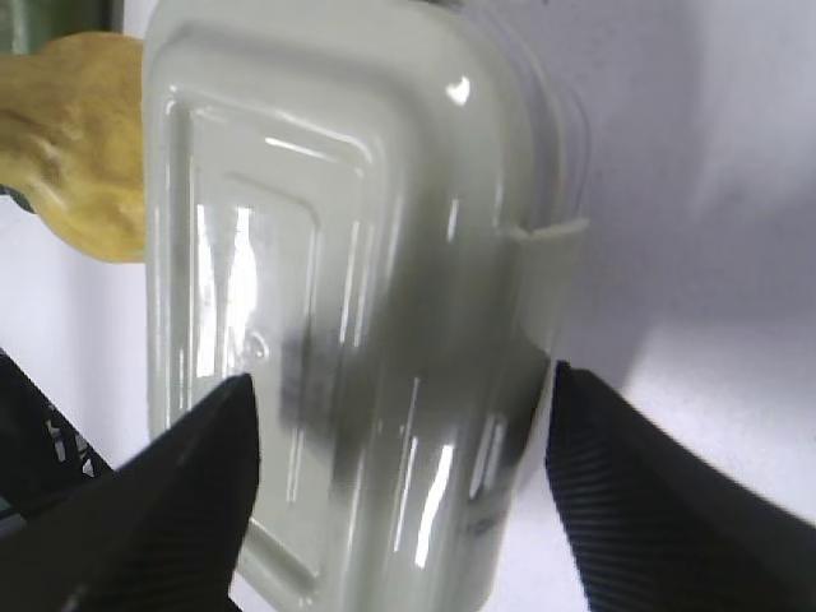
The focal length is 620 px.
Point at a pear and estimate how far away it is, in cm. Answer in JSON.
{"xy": [77, 142], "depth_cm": 18.5}
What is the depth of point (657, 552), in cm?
7.6
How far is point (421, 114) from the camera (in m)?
0.085
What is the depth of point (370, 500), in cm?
10.8
